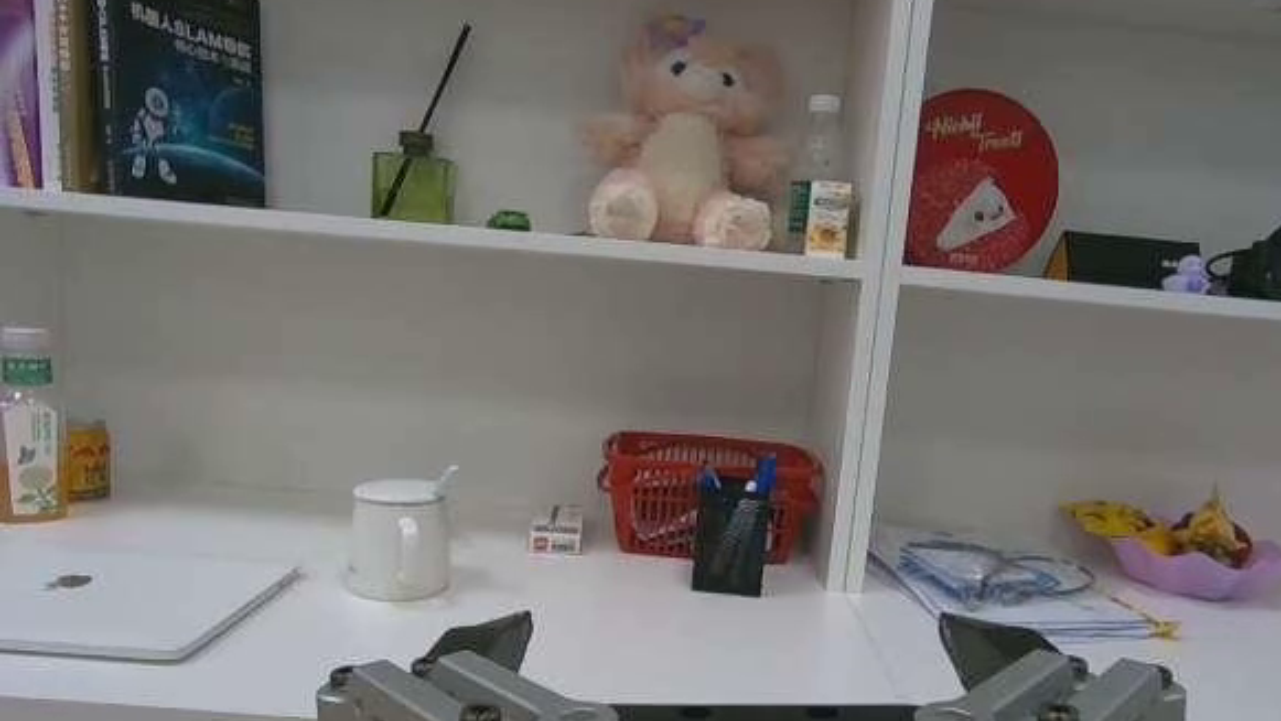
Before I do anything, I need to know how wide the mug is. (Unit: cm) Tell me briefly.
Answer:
8.8 cm or so.
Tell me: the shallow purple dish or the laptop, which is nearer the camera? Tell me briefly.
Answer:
The laptop is closest.
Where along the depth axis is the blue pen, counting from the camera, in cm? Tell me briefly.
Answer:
I'd estimate 90.1 cm.
